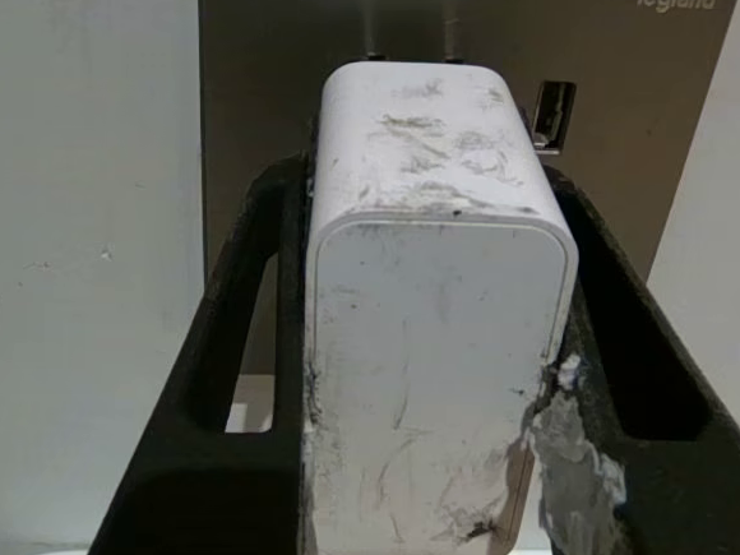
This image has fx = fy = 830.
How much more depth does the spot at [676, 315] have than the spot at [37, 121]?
My estimate is 3.5 centimeters.
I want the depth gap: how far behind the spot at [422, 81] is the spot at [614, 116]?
About 2.1 centimeters further away.
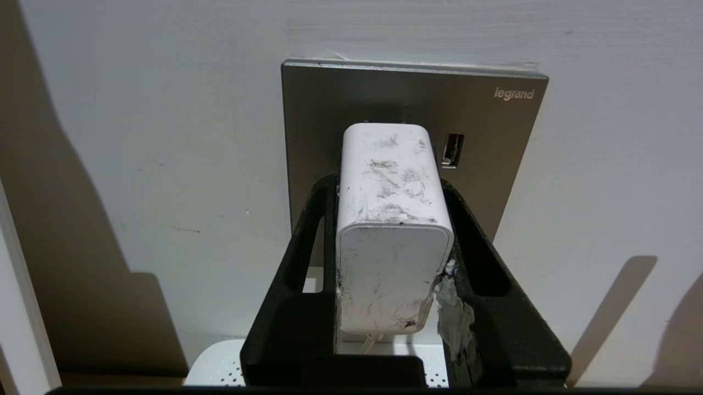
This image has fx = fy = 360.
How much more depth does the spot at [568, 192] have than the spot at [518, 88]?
My estimate is 3.1 centimeters.
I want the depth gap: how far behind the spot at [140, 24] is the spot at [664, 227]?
About 4.4 centimeters further away.
